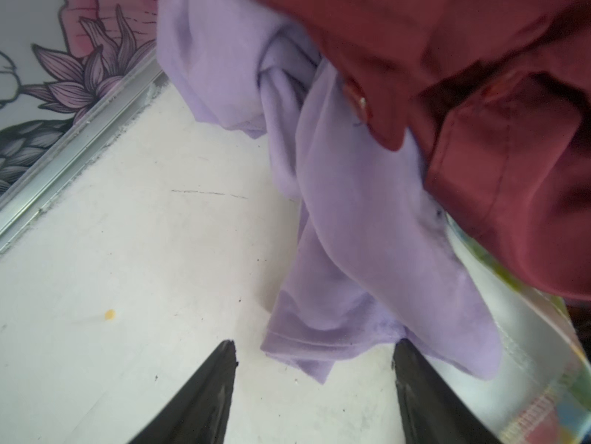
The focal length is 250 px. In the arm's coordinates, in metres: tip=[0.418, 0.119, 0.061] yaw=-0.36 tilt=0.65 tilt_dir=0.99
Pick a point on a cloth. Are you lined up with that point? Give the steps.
Cloth: pixel (533, 93)
Where the gripper would land if lowered vertically: (306, 338)
Error right in the picture ≈ 0.057 m
Error up in the picture ≈ 0.078 m
Picture right, in the arm's axes = (cos(yaw), sin(yaw)) = (cos(-0.36), sin(-0.36)) = (0.936, -0.352)
Picture up, in the arm's axes = (-sin(yaw), cos(yaw)) = (0.352, 0.936)
Move = error right · picture right + error up · picture up = 0.057 · (0.936, -0.352) + 0.078 · (0.352, 0.936) = (0.081, 0.053) m
New position = tip + move = (0.418, 0.119) + (0.081, 0.053) = (0.499, 0.172) m
Distance to move = √(0.081² + 0.053²) = 0.097 m
Lined up (within 0.02 m)? 0.097 ≥ 0.02, so no
